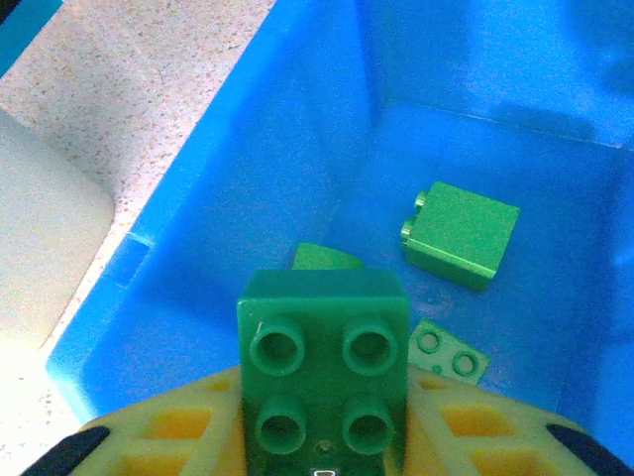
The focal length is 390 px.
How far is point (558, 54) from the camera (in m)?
0.173
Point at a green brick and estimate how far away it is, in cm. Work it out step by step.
Location: (311, 257)
Edges: (294, 256), (353, 256)
Size in the image = 353 - 294 = 59 px
Physical size ≈ 2.7 cm
Distance = focal length * physical size / size in the image = 390 * 2.7 / 59 = 17.8 cm
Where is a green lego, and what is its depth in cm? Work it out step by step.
Location: (457, 237)
Edges: (415, 217), (503, 251)
Size in the image = sqrt((503 - 415)^2 + (251 - 217)^2) = 94 px
Physical size ≈ 3.9 cm
Distance = focal length * physical size / size in the image = 390 * 3.9 / 94 = 16.2 cm
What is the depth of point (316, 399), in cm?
7.3
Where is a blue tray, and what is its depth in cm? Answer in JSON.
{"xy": [358, 103], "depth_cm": 19.0}
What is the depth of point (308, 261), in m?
0.174
